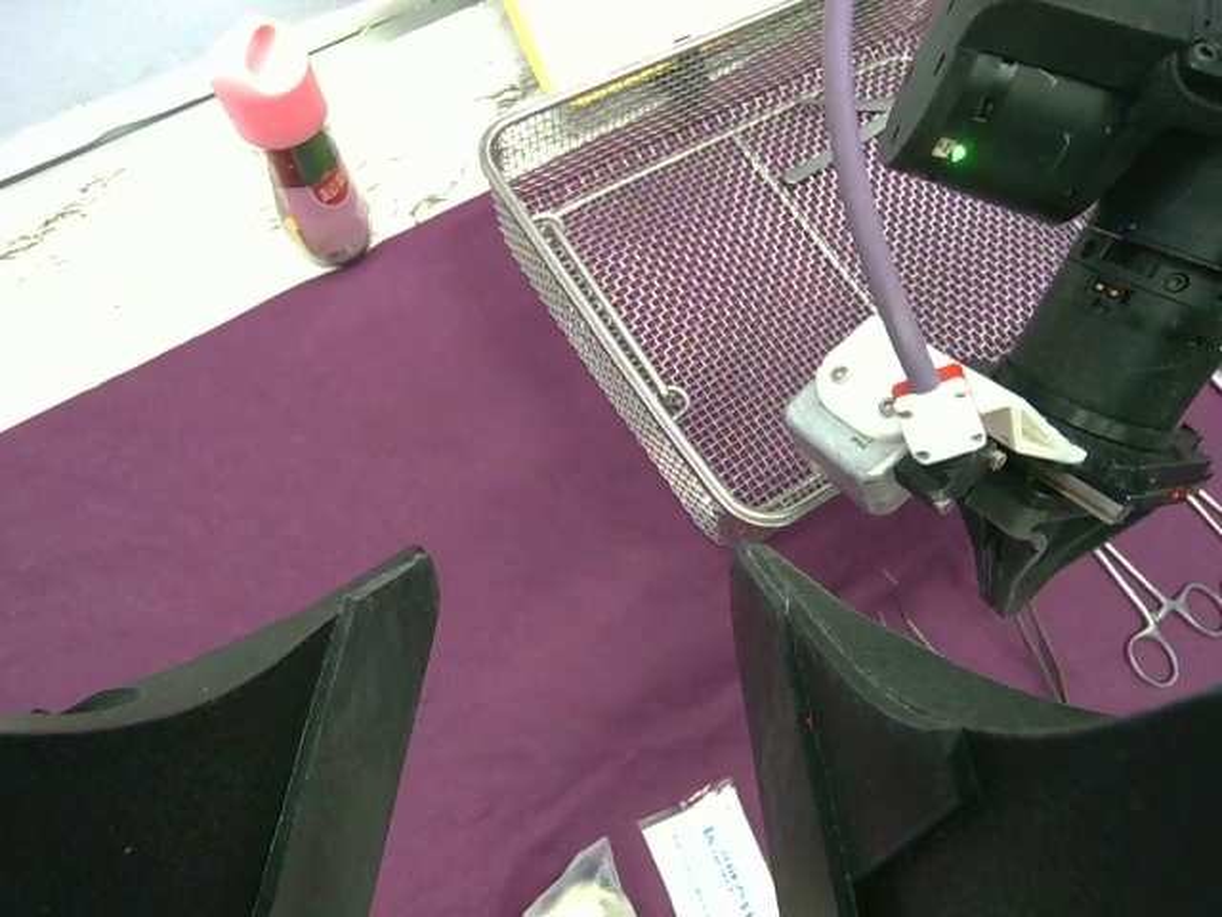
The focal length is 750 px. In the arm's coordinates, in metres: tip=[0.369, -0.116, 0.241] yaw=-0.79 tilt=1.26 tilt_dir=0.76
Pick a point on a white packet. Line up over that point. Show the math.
White packet: pixel (587, 889)
Spot straight below the gripper: (566, 681)
Error right in the image ≈ 0.011 m
Error up in the image ≈ -0.086 m
Image right, in the arm's axes = (cos(yaw), sin(yaw)) = (cos(-0.79), sin(-0.79)) = (0.704, -0.710)
Image up, in the arm's axes = (-sin(yaw), cos(yaw)) = (0.710, 0.704)
Move = error right × image right + error up × image up = 0.011 × (0.704, -0.710) + (-0.086) × (0.710, 0.704) = (-0.053, -0.068) m
Target = tip + move = (0.369, -0.116) + (-0.053, -0.068) = (0.316, -0.184) m
Length of the move = √((-0.053)² + (-0.068)²) = 0.086 m
Already lined up (within 0.02 m)? 0.086 ≥ 0.02, so no
